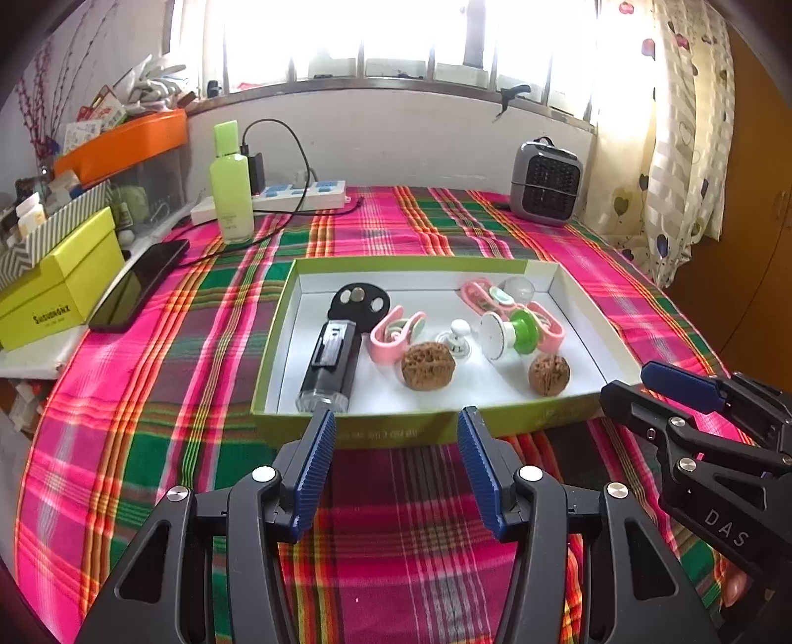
In the robot's view, is the walnut at pixel (427, 363) wider than 66 mm?
a) No b) Yes
a) No
How should the pink clip at pixel (386, 349) be displaced, using the camera's left/right, up/down and forward/back directions, so that it sits where the walnut at pixel (427, 363) is?
a) 24 mm left; 7 mm down; 20 mm back b) 24 mm right; 7 mm down; 20 mm back
b) 24 mm right; 7 mm down; 20 mm back
Imagine sliding the walnut at pixel (427, 363) to where the green-rimmed box at pixel (389, 414) is: how far left/right, up/down and forward/back does it go, by the camera's axes?
a) 21 mm right; 21 mm down; 36 mm back b) 21 mm right; 21 mm up; 36 mm back c) 21 mm left; 21 mm up; 36 mm back d) 21 mm left; 21 mm down; 36 mm back
d) 21 mm left; 21 mm down; 36 mm back
